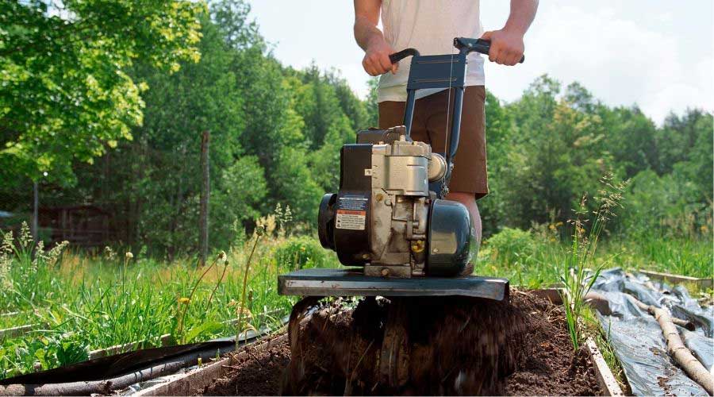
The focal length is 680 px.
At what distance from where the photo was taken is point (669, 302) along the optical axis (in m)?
5.37

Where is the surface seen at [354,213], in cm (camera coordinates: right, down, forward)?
(-1, 5, 230)

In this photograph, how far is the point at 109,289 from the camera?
11.6 ft

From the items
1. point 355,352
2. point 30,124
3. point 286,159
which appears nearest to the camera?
point 355,352

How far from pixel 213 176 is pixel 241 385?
2822 centimetres

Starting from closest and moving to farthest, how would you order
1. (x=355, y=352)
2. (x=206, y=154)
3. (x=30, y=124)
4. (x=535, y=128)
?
(x=355, y=352) → (x=30, y=124) → (x=206, y=154) → (x=535, y=128)

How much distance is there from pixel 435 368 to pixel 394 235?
46 centimetres

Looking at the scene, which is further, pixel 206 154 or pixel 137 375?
pixel 206 154

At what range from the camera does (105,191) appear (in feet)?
96.1

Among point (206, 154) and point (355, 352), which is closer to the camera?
point (355, 352)

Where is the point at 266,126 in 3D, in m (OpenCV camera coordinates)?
(-5.01, -3.96, 37.56)

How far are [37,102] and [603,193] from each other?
11620mm

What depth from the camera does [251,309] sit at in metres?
3.92

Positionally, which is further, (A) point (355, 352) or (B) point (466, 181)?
(B) point (466, 181)

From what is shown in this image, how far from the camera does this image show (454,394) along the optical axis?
2.05 m

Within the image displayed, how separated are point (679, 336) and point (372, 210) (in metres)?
2.64

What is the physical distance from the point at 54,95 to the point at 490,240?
8.56 m

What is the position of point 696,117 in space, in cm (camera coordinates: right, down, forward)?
(3531, -838, 7088)

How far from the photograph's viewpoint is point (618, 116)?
7169 cm

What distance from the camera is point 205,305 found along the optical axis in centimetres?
414

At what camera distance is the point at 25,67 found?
12.5m

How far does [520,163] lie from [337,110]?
21064mm

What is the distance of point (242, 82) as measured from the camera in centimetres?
3725
